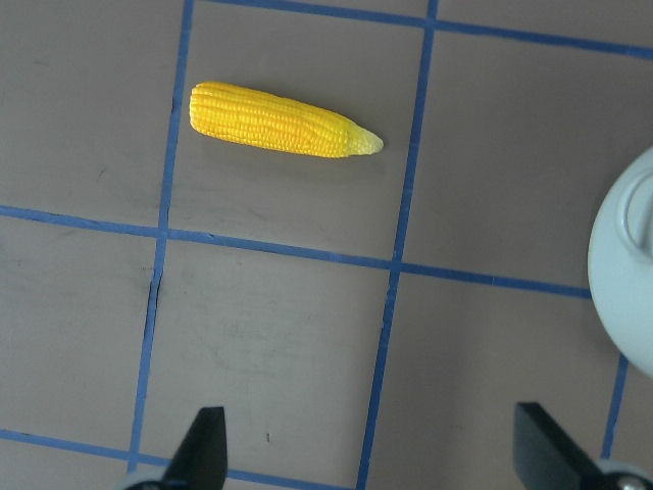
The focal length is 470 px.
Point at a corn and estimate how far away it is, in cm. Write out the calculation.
Position in the image: (239, 114)
Opposite edges: (190, 104), (382, 146)
Apparent span = sqrt((382 - 190)^2 + (146 - 104)^2) = 197 px
Actual span: about 18.3 cm
Depth = focal length * actual span / apparent span = 470 * 18.3 / 197 = 43.7 cm
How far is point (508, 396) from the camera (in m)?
0.479
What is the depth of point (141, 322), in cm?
49.0
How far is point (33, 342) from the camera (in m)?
0.496
